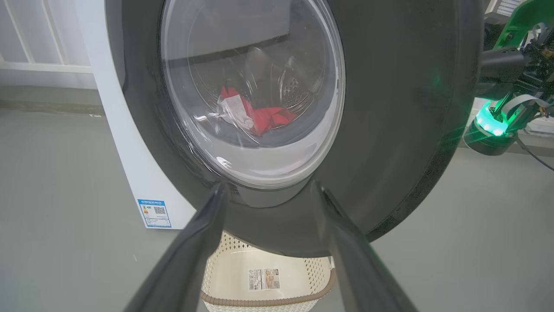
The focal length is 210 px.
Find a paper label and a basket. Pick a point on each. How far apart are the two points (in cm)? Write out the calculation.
Paper label: pixel (262, 276), depth ≈ 53.3 cm
Basket: pixel (243, 268), depth ≈ 54.0 cm
Offset across the image ≈ 5.3 cm
Depth offset = 54.0 - 53.3 = 0.7 cm
Straight-line distance = √(offset across the image² + depth offset²) = √(5.3² + 0.7²) = 5.3 cm
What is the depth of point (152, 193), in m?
0.507
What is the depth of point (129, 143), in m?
0.432
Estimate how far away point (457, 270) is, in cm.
66.1
